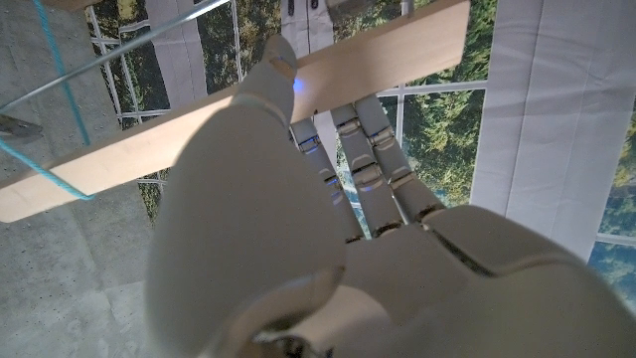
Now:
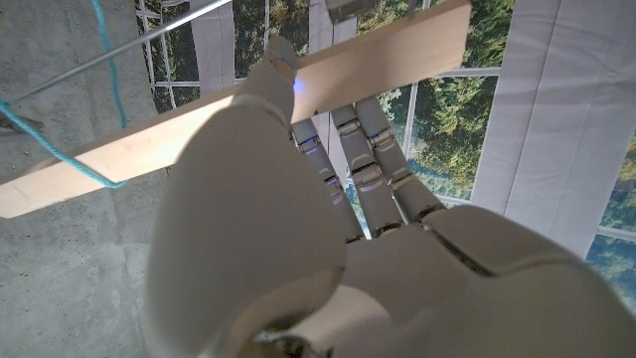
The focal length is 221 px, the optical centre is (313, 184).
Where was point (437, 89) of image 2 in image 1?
[424, 105]
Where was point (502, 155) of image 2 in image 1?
[496, 169]
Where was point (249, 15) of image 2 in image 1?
[218, 37]
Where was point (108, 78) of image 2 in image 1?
[68, 114]
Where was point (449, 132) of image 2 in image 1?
[440, 149]
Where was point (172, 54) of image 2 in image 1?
[137, 82]
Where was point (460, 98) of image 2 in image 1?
[448, 114]
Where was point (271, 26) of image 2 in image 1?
[243, 48]
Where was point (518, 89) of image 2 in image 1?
[506, 101]
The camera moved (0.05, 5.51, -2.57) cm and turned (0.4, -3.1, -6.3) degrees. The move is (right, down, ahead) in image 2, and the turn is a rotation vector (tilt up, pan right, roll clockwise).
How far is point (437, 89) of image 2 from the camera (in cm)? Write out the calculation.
Same point in image 1: (424, 105)
Lens distortion: small, but non-square pixels can throw off triangulation
Depth ≈ 37.9 cm
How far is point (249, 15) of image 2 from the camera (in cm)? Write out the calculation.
Same point in image 1: (218, 37)
Lens distortion: small, but non-square pixels can throw off triangulation
Depth ≈ 53.1 cm
